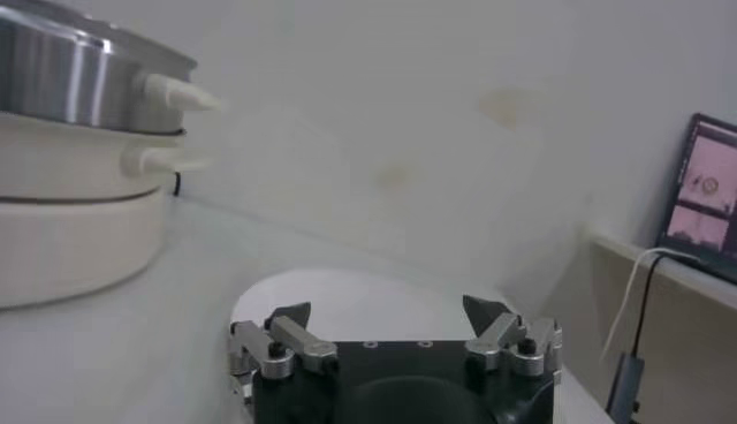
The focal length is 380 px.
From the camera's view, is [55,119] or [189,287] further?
[189,287]

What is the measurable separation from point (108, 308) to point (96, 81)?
187 millimetres

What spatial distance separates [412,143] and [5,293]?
555mm

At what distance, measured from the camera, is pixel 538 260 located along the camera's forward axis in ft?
2.39

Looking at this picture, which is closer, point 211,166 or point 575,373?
point 211,166

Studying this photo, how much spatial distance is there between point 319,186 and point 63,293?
422mm

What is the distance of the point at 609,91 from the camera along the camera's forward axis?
0.67 m

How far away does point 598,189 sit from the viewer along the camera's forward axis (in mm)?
704

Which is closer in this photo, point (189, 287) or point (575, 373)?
point (189, 287)

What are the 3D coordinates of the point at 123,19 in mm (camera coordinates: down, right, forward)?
(-334, -413, 626)

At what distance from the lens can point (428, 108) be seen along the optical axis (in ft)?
2.16

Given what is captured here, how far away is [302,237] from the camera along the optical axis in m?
0.66

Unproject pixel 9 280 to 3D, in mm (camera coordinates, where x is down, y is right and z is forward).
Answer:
(45, -264, 274)

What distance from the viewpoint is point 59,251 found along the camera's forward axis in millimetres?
290

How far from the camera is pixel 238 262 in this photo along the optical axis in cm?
49.3

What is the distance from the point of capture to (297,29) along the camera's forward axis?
0.63m

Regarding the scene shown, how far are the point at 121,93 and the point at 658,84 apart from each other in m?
0.81

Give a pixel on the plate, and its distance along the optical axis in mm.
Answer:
(369, 288), 487 mm
